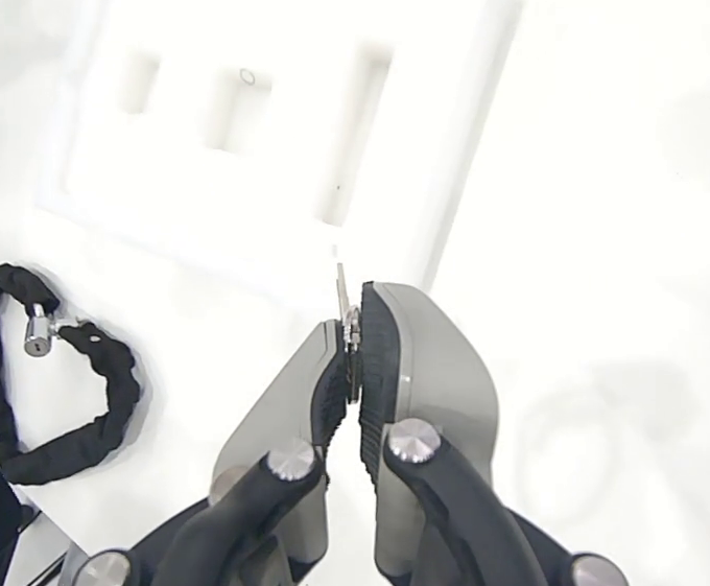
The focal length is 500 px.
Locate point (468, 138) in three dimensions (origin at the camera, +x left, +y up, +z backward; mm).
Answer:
(-60, 84, -281)

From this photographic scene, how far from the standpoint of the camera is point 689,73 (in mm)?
241

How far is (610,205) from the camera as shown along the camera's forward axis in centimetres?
25.4

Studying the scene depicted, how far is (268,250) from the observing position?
301 millimetres

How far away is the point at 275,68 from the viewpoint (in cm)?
31.0

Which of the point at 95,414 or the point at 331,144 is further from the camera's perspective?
the point at 95,414

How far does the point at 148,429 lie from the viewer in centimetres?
38.2

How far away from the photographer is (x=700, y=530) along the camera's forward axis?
22.5 cm

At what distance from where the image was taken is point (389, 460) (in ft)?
0.274

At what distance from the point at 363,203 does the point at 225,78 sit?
0.134 metres

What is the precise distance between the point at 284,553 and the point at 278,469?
0.014m

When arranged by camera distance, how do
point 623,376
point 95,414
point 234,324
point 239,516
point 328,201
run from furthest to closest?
point 95,414
point 234,324
point 328,201
point 623,376
point 239,516

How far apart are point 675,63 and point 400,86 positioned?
0.139 m

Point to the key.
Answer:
(341, 288)

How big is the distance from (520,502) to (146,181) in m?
0.311

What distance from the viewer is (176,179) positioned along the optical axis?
13.22 inches

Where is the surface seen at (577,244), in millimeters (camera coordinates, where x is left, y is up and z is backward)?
(-115, 24, -260)

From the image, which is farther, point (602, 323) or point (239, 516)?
point (602, 323)
